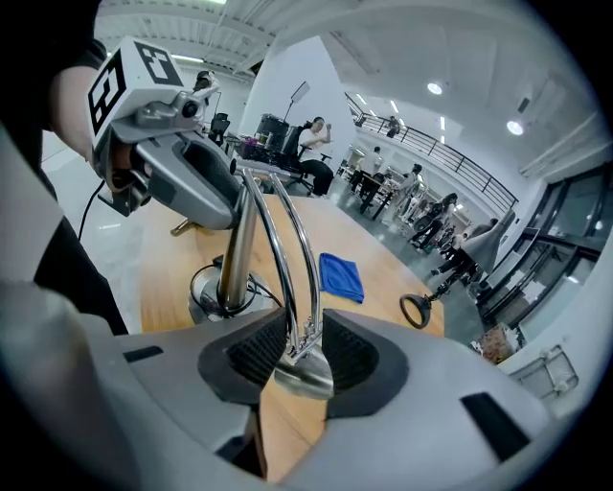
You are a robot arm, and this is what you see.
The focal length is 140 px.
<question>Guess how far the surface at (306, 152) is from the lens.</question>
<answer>2.41 m.</answer>
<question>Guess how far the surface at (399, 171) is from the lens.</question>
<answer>4.14 m.</answer>
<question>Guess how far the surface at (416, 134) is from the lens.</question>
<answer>3.57 m.</answer>
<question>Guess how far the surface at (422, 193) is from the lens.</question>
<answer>3.99 m.</answer>
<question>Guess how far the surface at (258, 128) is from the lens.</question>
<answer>2.34 m.</answer>
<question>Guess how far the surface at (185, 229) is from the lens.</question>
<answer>0.32 m.</answer>
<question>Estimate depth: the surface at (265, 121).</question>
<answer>2.18 m.</answer>
